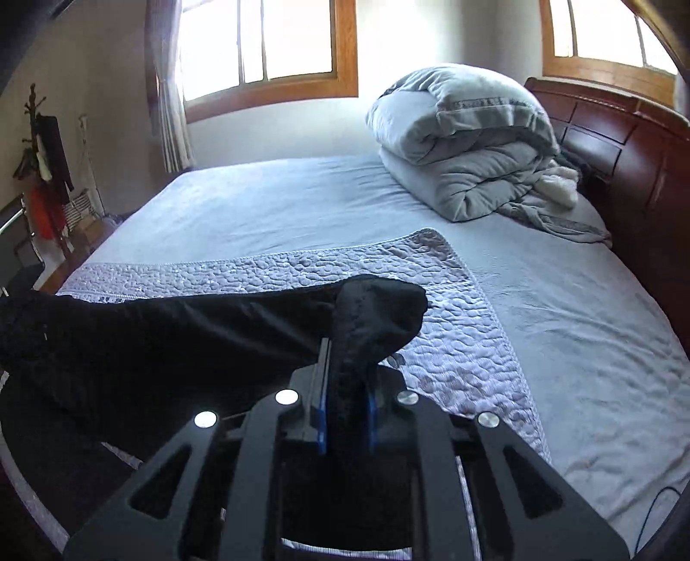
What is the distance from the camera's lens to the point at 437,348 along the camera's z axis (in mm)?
357

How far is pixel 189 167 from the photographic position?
1620mm

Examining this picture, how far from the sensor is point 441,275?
1.570 ft

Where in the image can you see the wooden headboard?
(625, 147)

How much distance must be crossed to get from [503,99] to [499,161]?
19.5cm

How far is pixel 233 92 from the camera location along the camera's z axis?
4.680 ft

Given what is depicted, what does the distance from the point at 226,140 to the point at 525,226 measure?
6.372 ft

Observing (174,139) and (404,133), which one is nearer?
(404,133)

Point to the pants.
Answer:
(173, 341)

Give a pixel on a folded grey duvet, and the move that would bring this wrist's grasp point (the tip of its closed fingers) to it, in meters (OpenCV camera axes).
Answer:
[466,143], offset (0.347, -0.447, 0.509)

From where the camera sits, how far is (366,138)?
63.50 inches

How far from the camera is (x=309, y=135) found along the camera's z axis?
1.608 metres

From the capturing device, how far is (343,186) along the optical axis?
0.897m

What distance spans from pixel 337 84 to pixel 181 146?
1218 millimetres

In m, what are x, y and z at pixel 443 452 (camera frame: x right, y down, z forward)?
(0.024, 0.042, 0.053)

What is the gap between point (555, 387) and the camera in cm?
27.4

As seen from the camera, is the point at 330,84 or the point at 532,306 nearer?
the point at 532,306

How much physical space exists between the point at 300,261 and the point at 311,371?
479 millimetres

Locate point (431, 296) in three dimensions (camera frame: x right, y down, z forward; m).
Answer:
(0.145, 0.022, 0.442)
